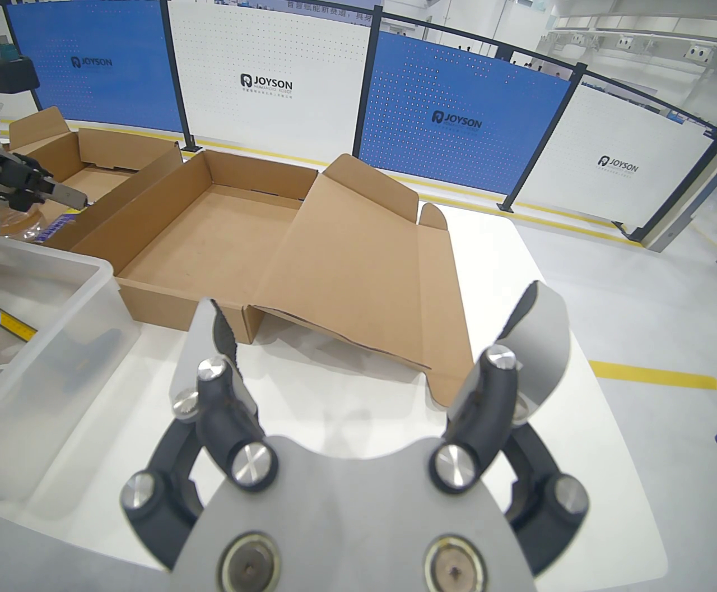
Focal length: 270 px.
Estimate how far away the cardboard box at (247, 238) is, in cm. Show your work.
True size ≈ 48.2 cm
Edges: (124, 204), (460, 298)
Apparent size = √((460 − 124)² + (298 − 204)²) = 349 px
Distance = focal length × true size / apparent size = 270 × 48.2 / 349 = 37.3 cm
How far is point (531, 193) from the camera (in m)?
2.431
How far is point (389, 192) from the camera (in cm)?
49.1
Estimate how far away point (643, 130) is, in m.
1.906
